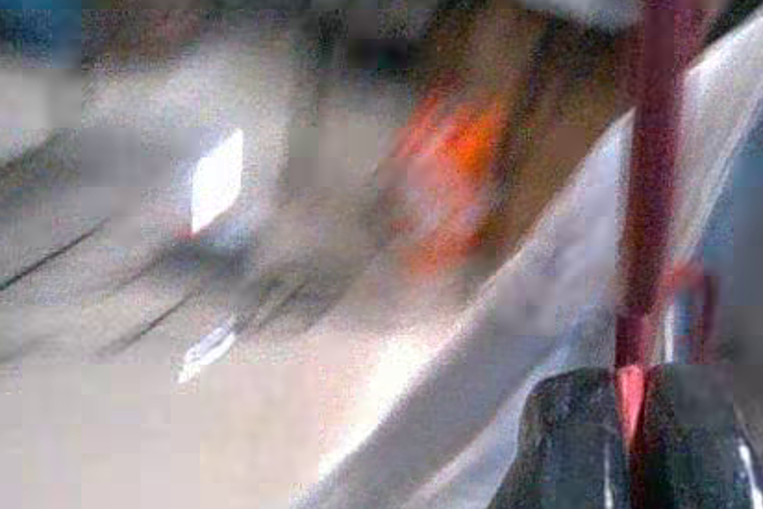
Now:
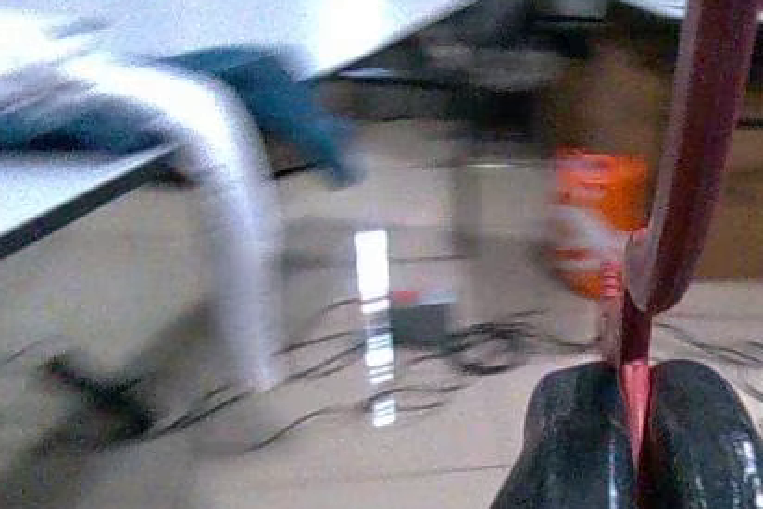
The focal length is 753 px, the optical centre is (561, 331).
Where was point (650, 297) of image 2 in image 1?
on the gripper
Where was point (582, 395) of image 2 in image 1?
on the gripper
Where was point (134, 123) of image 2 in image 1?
out of view
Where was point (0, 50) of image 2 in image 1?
out of view
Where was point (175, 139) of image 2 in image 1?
out of view
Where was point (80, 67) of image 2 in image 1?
out of view
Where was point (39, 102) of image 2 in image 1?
out of view
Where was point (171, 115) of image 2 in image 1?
out of view
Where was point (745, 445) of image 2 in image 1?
on the gripper
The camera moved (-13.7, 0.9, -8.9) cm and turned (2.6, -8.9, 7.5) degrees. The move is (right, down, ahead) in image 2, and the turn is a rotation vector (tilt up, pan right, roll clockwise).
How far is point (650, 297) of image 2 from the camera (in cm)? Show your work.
In image 1: it moves with the camera, so can't triangulate
Depth by eye ≈ 8.4 cm
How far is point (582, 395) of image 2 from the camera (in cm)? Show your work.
In image 1: it moves with the camera, so can't triangulate
Depth by eye ≈ 8.0 cm
